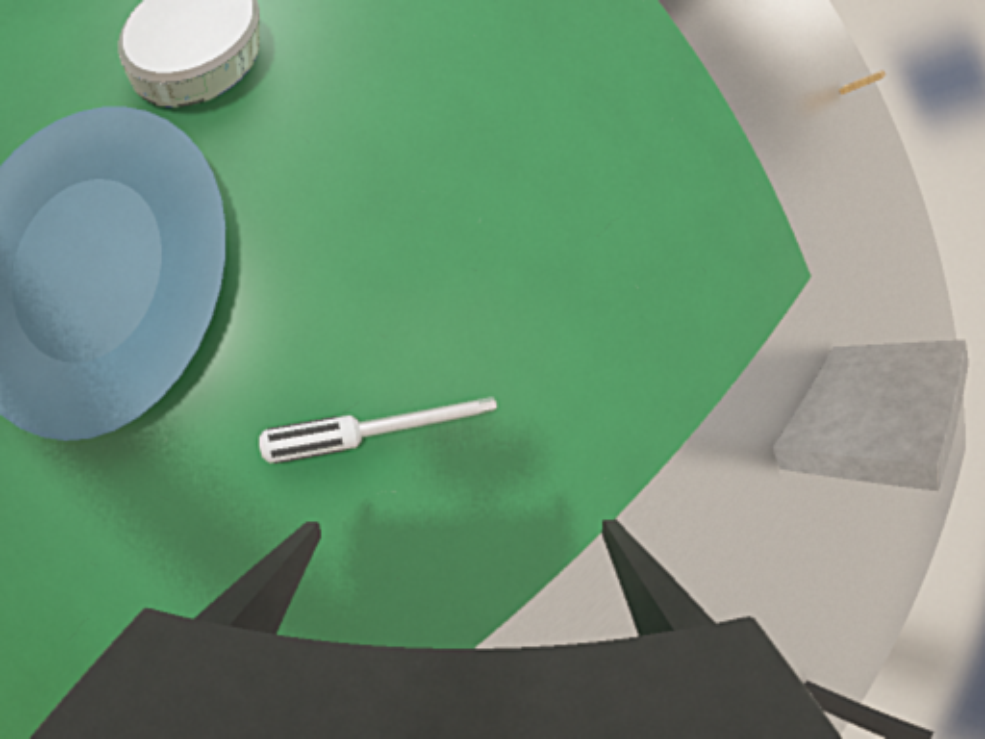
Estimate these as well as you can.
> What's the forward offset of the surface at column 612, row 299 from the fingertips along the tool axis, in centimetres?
Roughly 16.8 cm ahead of the tips.
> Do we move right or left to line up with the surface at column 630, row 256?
Right for the surface at column 630, row 256.
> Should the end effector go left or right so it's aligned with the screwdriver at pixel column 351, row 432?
Left, as far as I can tell.
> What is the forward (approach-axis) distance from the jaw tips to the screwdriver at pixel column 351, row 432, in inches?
It's 2.9 in.
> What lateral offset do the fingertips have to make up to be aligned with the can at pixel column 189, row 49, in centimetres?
For the can at pixel column 189, row 49: 14.7 cm left.
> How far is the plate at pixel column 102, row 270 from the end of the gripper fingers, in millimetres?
I'd put it at 222 mm.
